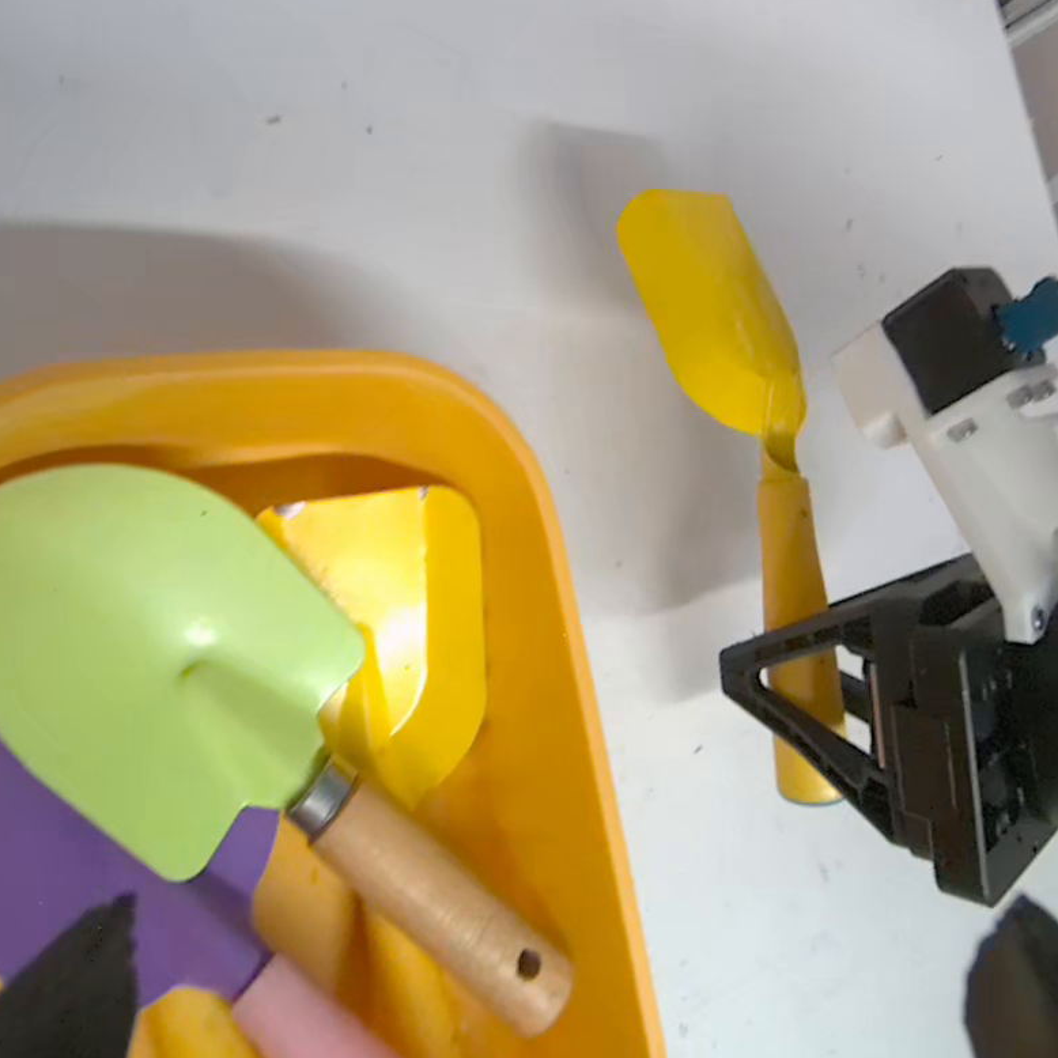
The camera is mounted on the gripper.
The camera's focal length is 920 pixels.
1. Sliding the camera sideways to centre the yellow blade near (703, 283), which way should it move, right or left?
right
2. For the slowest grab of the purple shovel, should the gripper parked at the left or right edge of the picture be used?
right
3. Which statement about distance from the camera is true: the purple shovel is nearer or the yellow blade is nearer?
the purple shovel is nearer
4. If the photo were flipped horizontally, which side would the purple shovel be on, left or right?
right
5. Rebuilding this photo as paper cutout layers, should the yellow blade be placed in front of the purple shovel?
no
